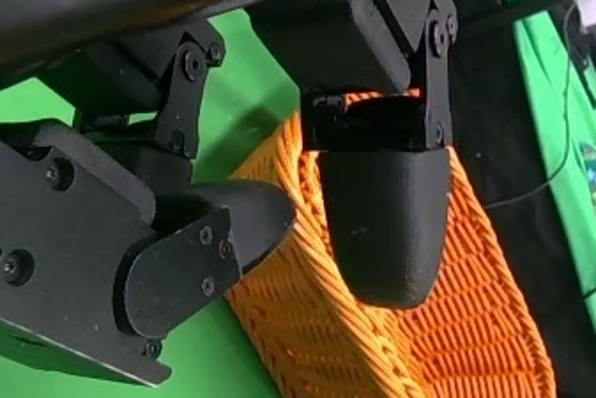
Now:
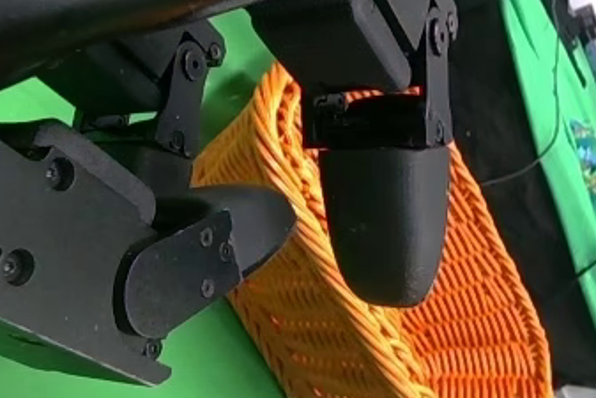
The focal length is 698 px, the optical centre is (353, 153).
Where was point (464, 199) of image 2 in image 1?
[474, 231]
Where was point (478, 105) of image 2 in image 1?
[489, 127]
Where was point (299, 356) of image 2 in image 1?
[312, 387]
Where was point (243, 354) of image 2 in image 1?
[258, 384]
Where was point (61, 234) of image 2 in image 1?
on the gripper
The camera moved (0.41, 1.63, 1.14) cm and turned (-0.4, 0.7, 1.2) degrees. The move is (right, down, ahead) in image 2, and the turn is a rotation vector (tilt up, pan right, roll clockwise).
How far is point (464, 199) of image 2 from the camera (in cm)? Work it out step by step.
Same point in image 1: (474, 231)
Lens distortion: small
Corrected for the turn = (474, 231) rotated by (0.4, -0.7, -1.2) degrees = (467, 223)
Parallax in y = 223 - 199 = 24 px
Pixels from centre = 223 - 153 = 70 px
Depth = (focal length * move down - pixels from centre * move ahead) / parallax = (698 * 1.63 - 70 * 1.14) / 24 = (1137.74 - 79.8) / 24 = 1057.94 / 24 = 44.1 cm
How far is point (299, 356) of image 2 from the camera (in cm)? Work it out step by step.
Same point in image 1: (312, 387)
Lens distortion: small
Corrected for the turn = (312, 387) rotated by (0.4, -0.7, -1.2) degrees = (308, 383)
Parallax in y = 383 - 356 = 27 px
Pixels from centre = 383 - 153 = 230 px
Depth = (focal length * move down - pixels from centre * move ahead) / parallax = (698 * 1.63 - 230 * 1.14) / 27 = (1137.74 - 262.2) / 27 = 875.54 / 27 = 32.4 cm
